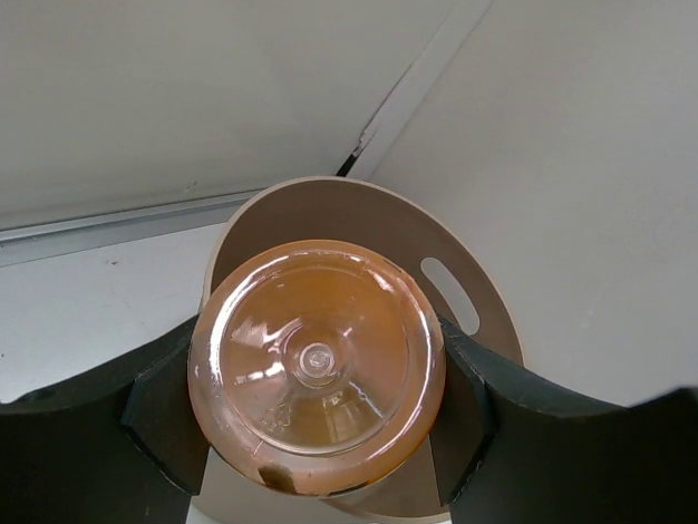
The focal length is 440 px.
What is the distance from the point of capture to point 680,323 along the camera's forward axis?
1.427 feet

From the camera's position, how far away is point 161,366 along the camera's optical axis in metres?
0.093

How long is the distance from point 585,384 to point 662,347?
9.8 centimetres

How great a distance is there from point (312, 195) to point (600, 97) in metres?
0.346

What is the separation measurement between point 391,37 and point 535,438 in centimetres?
49.5

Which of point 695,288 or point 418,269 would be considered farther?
point 695,288

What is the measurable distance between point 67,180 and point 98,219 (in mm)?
55

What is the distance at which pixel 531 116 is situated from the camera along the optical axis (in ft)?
1.634

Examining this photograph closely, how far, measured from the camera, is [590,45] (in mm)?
440

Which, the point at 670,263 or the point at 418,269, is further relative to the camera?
the point at 670,263

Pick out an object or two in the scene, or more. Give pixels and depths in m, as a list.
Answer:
- short orange bottle (317, 364): 0.110 m

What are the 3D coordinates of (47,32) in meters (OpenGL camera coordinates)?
(-0.203, 0.154, -0.289)

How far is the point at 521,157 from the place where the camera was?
1.699 feet

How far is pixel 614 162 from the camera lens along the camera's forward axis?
0.446 meters

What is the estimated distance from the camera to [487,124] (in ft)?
1.770

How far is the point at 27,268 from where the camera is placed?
38.6 centimetres

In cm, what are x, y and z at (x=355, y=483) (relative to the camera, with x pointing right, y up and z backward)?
(0.1, -4.9, -9.5)

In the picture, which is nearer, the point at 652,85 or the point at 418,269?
the point at 418,269
